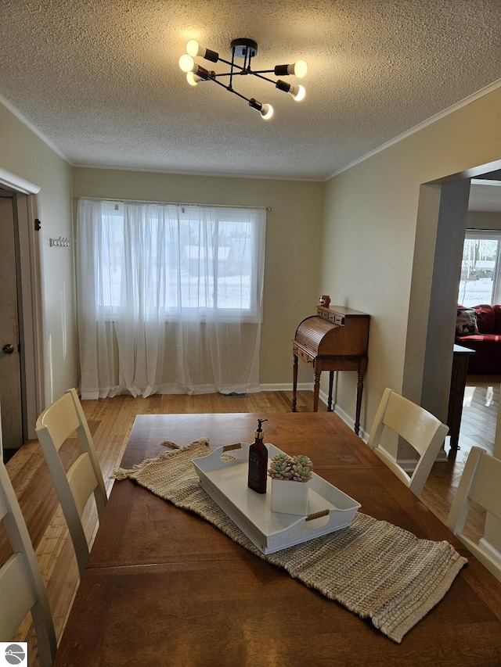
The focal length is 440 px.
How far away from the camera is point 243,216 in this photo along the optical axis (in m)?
4.89

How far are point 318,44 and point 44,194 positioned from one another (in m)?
2.60

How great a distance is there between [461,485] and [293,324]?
4.00m

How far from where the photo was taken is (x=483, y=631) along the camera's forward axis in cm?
92

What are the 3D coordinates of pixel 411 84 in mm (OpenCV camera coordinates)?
(832, -1292, 2291)

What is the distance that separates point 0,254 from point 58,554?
7.50ft

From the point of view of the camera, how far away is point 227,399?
4.92 m

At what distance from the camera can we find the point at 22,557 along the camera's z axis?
1.10 m

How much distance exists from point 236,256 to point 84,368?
2.08m

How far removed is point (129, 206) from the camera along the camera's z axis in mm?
4656

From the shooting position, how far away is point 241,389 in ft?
17.0

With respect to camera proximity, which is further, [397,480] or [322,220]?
[322,220]

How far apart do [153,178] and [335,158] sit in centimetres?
195

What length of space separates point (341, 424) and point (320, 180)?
3691mm

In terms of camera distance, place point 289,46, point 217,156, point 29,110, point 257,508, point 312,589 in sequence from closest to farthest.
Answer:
point 312,589 < point 257,508 < point 289,46 < point 29,110 < point 217,156

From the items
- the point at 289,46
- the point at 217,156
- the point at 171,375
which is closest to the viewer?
the point at 289,46

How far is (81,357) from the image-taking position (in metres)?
4.80

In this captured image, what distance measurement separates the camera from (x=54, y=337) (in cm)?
398

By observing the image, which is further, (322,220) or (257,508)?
(322,220)

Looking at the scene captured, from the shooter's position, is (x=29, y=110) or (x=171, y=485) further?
(x=29, y=110)

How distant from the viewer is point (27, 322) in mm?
3504

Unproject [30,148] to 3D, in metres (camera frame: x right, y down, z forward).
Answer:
(-1.62, -1.36, 3.25)

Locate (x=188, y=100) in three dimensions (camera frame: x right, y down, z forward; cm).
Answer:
(-37, -138, 262)
